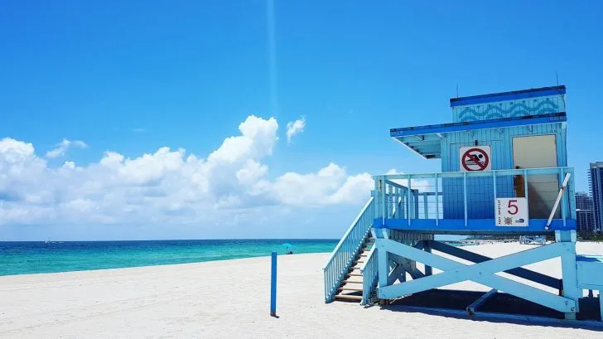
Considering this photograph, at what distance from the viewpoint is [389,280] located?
12828mm

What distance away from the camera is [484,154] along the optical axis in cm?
1223

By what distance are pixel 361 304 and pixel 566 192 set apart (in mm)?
5451

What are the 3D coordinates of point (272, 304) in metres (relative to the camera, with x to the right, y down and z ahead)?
(-0.68, 3.21, 11.31)

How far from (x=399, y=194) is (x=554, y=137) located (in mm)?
4286

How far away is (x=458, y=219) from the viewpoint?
11.9 meters

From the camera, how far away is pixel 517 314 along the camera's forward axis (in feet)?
36.2

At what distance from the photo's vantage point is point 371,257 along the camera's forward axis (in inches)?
497

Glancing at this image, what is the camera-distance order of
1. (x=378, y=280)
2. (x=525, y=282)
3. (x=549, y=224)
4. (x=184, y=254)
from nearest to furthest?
(x=549, y=224) → (x=378, y=280) → (x=525, y=282) → (x=184, y=254)

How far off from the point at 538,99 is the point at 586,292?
7147mm

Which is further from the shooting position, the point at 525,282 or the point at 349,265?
the point at 525,282

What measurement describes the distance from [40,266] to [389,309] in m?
45.8

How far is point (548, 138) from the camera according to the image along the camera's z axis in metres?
11.6

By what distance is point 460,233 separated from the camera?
40.5ft

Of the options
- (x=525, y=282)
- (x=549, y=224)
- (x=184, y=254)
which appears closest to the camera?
(x=549, y=224)

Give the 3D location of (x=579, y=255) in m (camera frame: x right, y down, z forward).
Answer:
(6.80, 2.11, 11.64)

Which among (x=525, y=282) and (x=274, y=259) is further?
(x=525, y=282)

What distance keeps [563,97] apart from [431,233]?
500 centimetres

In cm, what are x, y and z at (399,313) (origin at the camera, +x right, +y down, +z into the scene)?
(232, 340, 1122)

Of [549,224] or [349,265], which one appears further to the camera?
[349,265]

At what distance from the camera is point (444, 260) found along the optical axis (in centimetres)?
1148

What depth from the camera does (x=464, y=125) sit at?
482 inches

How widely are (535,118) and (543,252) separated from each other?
3170 millimetres
